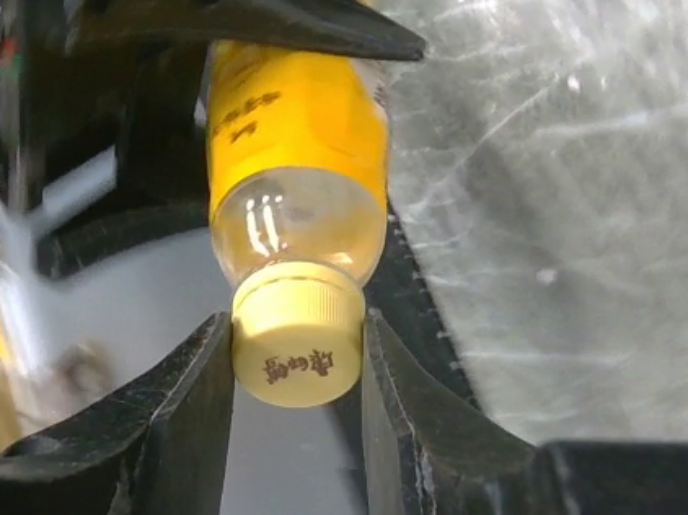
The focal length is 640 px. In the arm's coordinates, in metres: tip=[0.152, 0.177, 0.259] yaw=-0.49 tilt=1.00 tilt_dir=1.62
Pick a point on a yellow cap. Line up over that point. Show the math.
Yellow cap: at (299, 312)
Going straight down, the gripper lands at: (297, 330)
Gap right in the picture ≈ 0.010 m
Gap up in the picture ≈ 0.007 m
Picture right, in the arm's axes = (cos(yaw), sin(yaw)) = (cos(-0.49), sin(-0.49)) = (0.882, -0.471)
Picture up, in the arm's axes = (-sin(yaw), cos(yaw)) = (0.471, 0.882)
Move = gap right × picture right + gap up × picture up = 0.010 × (0.882, -0.471) + 0.007 × (0.471, 0.882) = (0.012, 0.001) m
New position = tip + move = (0.152, 0.177) + (0.012, 0.001) = (0.164, 0.178) m
Length of the move = √(0.012² + 0.001²) = 0.012 m
Lined up before moving (within 0.02 m)? 0.012 < 0.02, so yes
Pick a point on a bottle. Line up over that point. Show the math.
Bottle: at (295, 116)
Going straight down, the gripper lands at: (297, 330)
Gap right in the picture ≈ -0.022 m
Gap up in the picture ≈ 0.055 m
Picture right, in the arm's axes = (cos(yaw), sin(yaw)) = (cos(-0.49), sin(-0.49)) = (0.882, -0.471)
Picture up, in the arm's axes = (-sin(yaw), cos(yaw)) = (0.471, 0.882)
Move = gap right × picture right + gap up × picture up = -0.022 × (0.882, -0.471) + 0.055 × (0.471, 0.882) = (0.007, 0.059) m
New position = tip + move = (0.152, 0.177) + (0.007, 0.059) = (0.159, 0.236) m
Length of the move = √(0.007² + 0.059²) = 0.059 m
Lined up before moving (within 0.02 m)? 0.059 ≥ 0.02, so no
